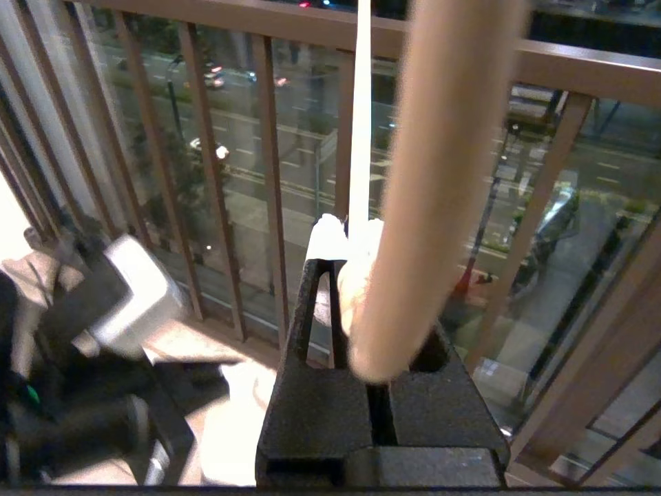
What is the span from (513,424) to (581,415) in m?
0.15

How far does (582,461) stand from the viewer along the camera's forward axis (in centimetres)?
79.4

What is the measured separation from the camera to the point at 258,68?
627 millimetres

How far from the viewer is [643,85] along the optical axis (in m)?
0.40

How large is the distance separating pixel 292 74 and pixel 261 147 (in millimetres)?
149

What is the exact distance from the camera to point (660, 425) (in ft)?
2.10

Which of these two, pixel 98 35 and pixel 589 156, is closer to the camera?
pixel 589 156

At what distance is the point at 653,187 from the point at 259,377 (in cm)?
88.5

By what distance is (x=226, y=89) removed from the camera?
683 mm

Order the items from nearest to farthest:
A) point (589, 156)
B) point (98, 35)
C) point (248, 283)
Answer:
point (589, 156) < point (98, 35) < point (248, 283)

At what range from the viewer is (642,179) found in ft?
1.58

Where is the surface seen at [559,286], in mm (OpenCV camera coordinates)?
(308, 52, 611)

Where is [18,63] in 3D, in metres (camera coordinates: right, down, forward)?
(-0.638, -0.379, 0.888)

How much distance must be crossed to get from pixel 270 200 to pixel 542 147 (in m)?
0.45

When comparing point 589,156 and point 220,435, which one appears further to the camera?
point 220,435

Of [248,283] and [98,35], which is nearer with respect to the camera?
[98,35]

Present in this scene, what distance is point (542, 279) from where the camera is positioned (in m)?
0.62

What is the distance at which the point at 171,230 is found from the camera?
39.92 inches

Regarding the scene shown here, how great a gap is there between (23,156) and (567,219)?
4.201 feet

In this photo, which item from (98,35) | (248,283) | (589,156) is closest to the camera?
(589,156)

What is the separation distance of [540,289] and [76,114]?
93.8cm

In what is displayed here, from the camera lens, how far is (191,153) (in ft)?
2.68

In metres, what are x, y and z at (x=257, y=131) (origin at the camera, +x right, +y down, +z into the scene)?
(-0.117, -0.185, 0.711)
